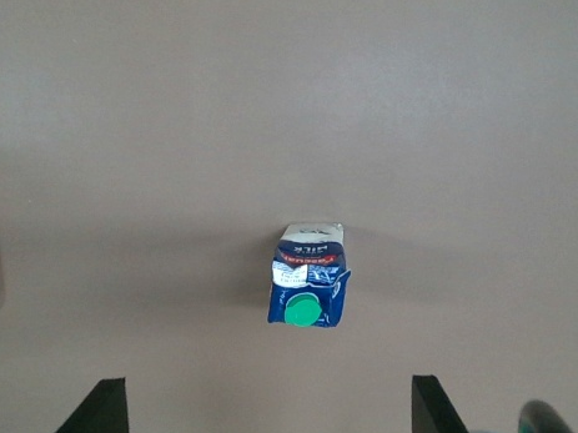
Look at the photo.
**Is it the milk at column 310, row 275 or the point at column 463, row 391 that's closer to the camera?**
The milk at column 310, row 275.

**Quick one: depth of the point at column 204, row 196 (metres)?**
Approximately 0.647 m.

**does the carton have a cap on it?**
yes, there's a round cap on it.

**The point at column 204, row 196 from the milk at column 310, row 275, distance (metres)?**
Approximately 0.253 m.

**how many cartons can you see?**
there's just one carton.

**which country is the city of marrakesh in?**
marrakesh is in morocco.

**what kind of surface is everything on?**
a plain, smooth greyish-beige surface

